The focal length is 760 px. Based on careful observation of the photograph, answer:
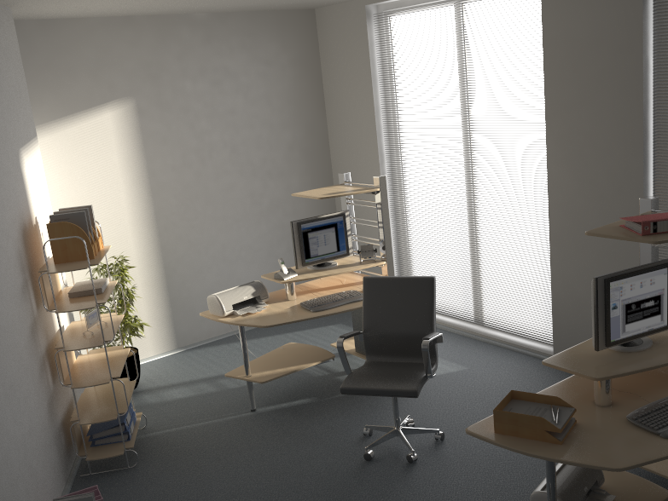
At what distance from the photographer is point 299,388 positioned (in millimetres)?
5938

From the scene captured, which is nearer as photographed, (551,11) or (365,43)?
(551,11)

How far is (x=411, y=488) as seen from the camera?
4.35 metres

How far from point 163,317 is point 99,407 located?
1982mm

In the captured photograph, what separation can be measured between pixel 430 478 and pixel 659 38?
3073 mm

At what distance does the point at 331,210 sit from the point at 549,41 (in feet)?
10.5

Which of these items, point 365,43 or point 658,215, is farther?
point 365,43

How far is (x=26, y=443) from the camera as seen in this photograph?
417cm

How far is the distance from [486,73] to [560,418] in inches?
135

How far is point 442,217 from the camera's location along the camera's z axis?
673 centimetres

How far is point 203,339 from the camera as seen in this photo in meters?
7.24

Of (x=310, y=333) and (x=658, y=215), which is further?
(x=310, y=333)

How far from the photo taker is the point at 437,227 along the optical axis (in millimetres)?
6785

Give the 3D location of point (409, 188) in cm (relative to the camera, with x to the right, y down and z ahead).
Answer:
(70, -57, 700)

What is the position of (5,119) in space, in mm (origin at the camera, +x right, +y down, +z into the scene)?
(-1981, -790, 4685)

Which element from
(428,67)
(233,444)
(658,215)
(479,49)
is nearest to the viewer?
(658,215)

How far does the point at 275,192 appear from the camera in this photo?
24.6 feet

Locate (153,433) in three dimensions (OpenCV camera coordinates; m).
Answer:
(-1.29, 1.31, 5.46)

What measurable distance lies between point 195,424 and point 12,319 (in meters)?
1.73

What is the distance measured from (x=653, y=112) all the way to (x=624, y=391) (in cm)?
209

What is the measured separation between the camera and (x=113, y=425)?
5.06m

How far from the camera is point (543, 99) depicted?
568cm

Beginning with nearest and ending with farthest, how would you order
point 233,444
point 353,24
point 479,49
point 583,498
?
point 583,498
point 233,444
point 479,49
point 353,24
